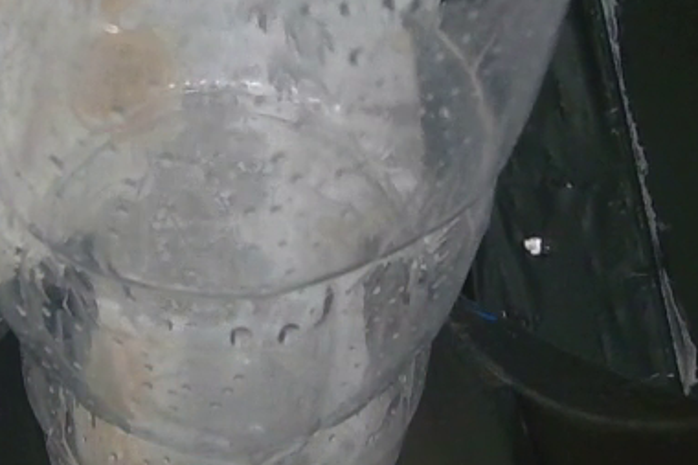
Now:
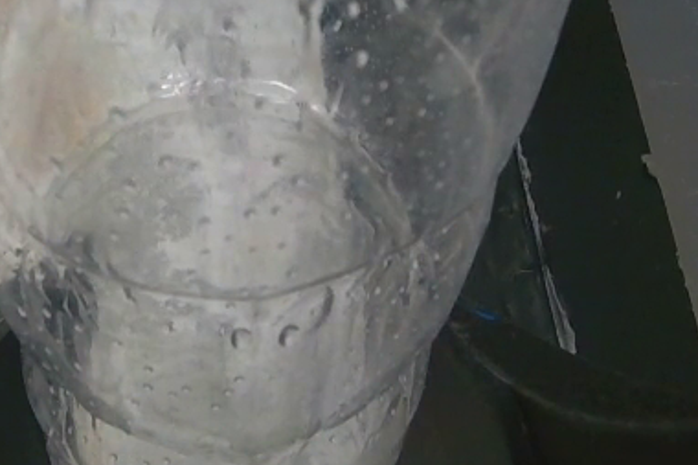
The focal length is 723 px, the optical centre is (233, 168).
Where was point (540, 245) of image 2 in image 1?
[657, 245]
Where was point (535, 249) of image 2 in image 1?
[650, 249]
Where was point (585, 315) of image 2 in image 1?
out of view
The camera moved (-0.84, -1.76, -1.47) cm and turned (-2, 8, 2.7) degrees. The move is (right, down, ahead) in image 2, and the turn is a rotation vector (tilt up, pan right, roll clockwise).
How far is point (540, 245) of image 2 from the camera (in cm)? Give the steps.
In image 1: (657, 245)
Lens distortion: small
Corrected for the turn = (657, 245) rotated by (2, -8, -2.7) degrees = (532, 199)
Parallax in y = 199 - 245 = -46 px
Pixels from centre = 199 - 168 = 31 px
Depth = (focal length * move down - pixels from centre * move ahead) / parallax = (723 * (-1.76) - 31 * (-1.47)) / (-46) = (-1272.48 - (-45.57)) / (-46) = -1226.91 / (-46) = 26.7 cm
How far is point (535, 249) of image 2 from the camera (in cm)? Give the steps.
In image 1: (650, 249)
Lens distortion: small
Corrected for the turn = (650, 249) rotated by (2, -8, -2.7) degrees = (526, 203)
Parallax in y = 203 - 249 = -46 px
Pixels from centre = 203 - 168 = 35 px
Depth = (focal length * move down - pixels from centre * move ahead) / parallax = (723 * (-1.76) - 35 * (-1.47)) / (-46) = (-1272.48 - (-51.45)) / (-46) = -1221.03 / (-46) = 26.5 cm
